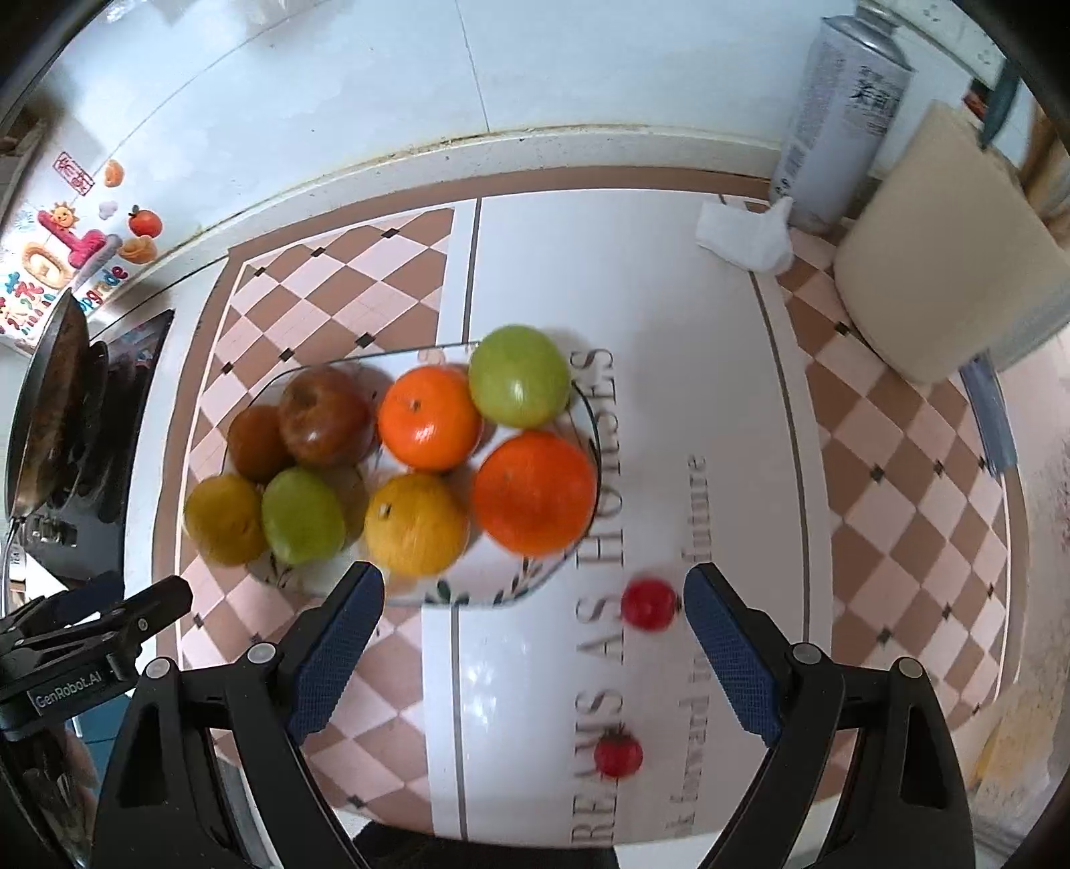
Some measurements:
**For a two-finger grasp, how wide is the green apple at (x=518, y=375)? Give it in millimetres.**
Approx. 50 mm

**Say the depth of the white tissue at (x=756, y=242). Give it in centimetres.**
Approx. 26.7 cm

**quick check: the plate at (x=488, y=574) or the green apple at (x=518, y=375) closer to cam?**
The green apple

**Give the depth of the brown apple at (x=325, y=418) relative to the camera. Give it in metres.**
Approx. 0.216 m

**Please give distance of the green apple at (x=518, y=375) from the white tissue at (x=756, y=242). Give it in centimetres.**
Approx. 24.2 cm

